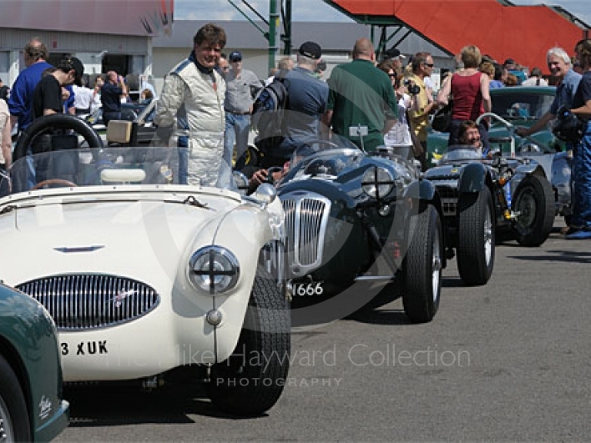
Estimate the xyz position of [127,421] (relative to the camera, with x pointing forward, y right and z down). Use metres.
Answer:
(5.70, -0.79, 0.95)

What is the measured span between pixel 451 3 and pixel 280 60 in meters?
22.1

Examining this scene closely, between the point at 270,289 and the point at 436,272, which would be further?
the point at 436,272

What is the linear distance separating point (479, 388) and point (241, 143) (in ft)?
30.3

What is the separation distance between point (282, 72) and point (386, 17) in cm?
2253

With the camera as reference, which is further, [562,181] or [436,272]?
[562,181]

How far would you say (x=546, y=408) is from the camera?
5922 millimetres

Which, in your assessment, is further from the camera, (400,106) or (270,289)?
(400,106)

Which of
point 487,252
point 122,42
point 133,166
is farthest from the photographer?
point 122,42

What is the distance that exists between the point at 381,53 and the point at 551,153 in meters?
19.8

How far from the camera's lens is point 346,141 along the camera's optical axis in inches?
365

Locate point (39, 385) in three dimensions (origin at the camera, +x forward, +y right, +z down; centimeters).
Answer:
(446, -95, 60)

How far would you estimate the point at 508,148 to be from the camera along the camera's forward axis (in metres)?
14.0

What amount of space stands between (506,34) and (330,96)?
26.8m

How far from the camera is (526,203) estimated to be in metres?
12.1

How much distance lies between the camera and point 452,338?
301 inches

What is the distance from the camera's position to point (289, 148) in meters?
10.2

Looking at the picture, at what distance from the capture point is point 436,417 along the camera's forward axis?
226 inches

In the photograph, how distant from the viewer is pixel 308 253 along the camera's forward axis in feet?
25.4

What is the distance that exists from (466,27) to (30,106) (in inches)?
1031

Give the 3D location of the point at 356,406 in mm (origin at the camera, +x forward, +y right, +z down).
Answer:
(5964, 298, 913)

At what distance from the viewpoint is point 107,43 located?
39068 mm

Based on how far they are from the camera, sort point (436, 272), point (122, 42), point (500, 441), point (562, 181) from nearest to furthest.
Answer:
point (500, 441), point (436, 272), point (562, 181), point (122, 42)
